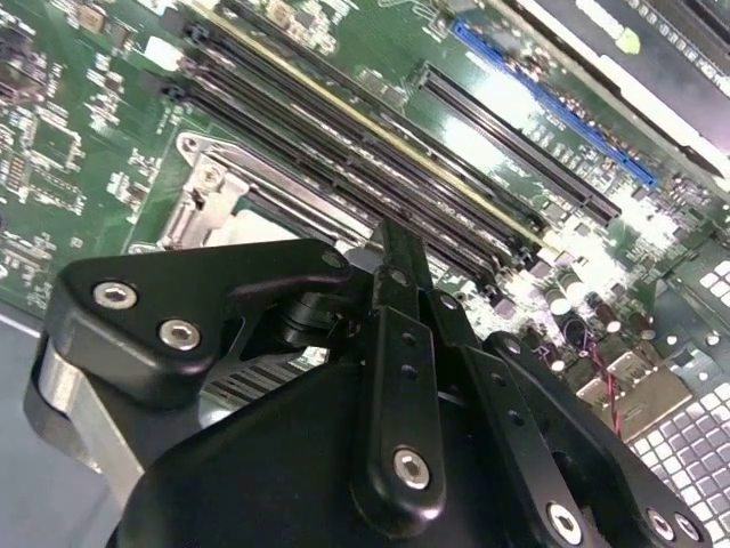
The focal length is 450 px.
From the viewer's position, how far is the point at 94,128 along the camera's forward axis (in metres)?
0.170

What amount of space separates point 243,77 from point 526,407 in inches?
5.43

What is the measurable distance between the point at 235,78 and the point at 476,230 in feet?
0.347

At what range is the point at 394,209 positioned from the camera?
180mm

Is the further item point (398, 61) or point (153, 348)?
point (398, 61)

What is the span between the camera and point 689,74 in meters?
0.089

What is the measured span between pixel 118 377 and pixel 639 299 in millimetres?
203

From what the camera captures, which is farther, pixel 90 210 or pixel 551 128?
pixel 90 210

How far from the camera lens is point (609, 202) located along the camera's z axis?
0.546ft

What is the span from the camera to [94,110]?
16.7 cm

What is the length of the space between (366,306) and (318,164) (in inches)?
3.03

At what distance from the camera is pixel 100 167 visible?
17.8cm

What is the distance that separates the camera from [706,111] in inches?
3.63

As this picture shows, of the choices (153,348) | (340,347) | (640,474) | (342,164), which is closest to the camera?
(153,348)

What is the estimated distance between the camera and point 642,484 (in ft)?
0.288

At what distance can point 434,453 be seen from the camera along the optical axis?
0.229ft

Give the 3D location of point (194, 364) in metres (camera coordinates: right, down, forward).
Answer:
(-0.026, 0.015, 0.070)

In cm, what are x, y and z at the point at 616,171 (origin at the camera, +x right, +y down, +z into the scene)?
(9.5, -3.7, 16.9)

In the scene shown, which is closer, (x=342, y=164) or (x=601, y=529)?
(x=601, y=529)

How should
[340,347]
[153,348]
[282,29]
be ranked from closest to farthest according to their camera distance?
[153,348] < [340,347] < [282,29]

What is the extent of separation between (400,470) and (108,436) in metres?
0.044

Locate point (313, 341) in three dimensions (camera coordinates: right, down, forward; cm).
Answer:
(-1.3, 1.8, 11.4)

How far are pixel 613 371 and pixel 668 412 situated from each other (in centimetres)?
2.5
